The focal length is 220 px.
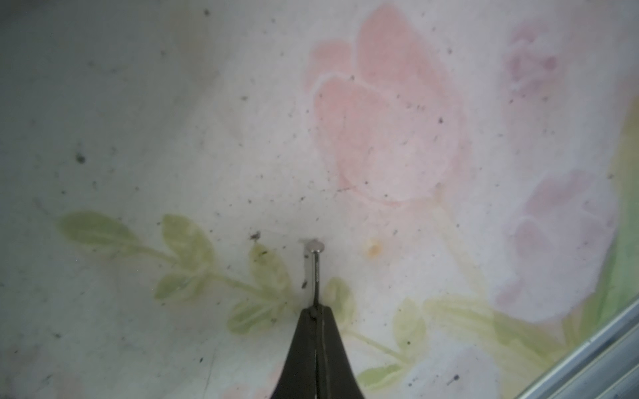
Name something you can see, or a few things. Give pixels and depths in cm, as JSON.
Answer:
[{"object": "desktop", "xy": [137, 102], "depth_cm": 7.0}]

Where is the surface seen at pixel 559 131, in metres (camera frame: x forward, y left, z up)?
(0.090, -0.098, 0.024)

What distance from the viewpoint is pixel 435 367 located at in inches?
4.53

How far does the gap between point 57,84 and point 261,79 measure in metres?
0.060

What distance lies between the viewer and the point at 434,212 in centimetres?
9.2

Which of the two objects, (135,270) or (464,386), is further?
(464,386)

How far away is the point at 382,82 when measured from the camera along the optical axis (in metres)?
0.077

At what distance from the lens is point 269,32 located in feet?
0.229

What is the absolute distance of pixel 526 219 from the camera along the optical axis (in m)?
0.098

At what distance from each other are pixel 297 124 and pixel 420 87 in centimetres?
4.5

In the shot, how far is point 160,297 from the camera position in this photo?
8.8 centimetres

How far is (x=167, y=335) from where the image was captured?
0.304ft

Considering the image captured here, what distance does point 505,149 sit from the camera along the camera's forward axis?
89 millimetres

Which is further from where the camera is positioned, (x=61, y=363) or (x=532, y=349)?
(x=532, y=349)

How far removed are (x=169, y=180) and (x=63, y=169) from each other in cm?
3.2

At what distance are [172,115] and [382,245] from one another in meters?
0.089

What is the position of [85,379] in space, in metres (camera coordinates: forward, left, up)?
(0.093, 0.097, -0.073)

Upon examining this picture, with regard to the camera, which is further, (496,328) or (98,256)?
(496,328)
